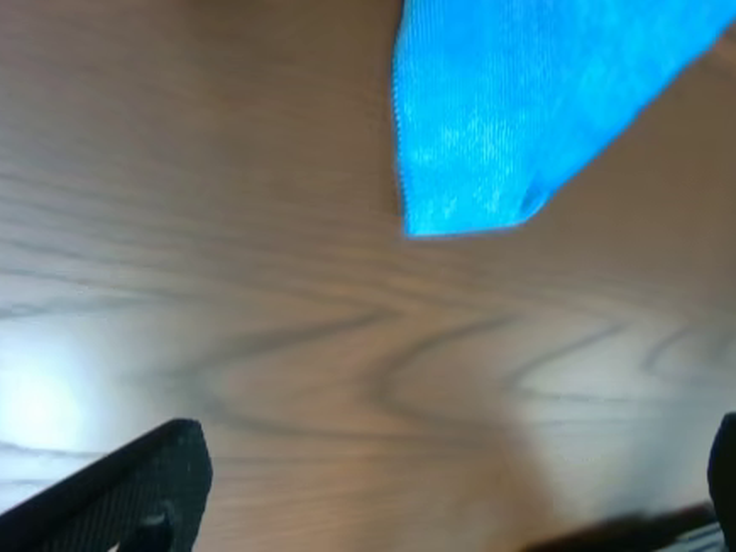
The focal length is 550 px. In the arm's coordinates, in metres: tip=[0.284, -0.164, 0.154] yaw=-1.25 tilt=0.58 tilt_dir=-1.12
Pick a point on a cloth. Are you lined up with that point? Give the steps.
Cloth: pixel (555, 27)
Spot straight below the gripper: (227, 201)
Offset right in the picture ≈ 0.161 m
Offset up in the picture ≈ 0.067 m
Picture right, in the arm's axes = (cos(yaw), sin(yaw)) = (cos(-1.25), sin(-1.25)) = (0.315, -0.949)
Picture up, in the arm's axes = (-sin(yaw), cos(yaw)) = (0.949, 0.315)
Move = offset right * picture right + offset up * picture up = 0.161 * (0.315, -0.949) + 0.067 * (0.949, 0.315) = (0.114, -0.132) m
Goal = tip + move = (0.284, -0.164) + (0.114, -0.132) = (0.398, -0.296) m
Distance to move = sqrt(0.114^2 + (-0.132)^2) = 0.174 m
Lined up (within 0.02 m)? 0.174 >= 0.02, so no
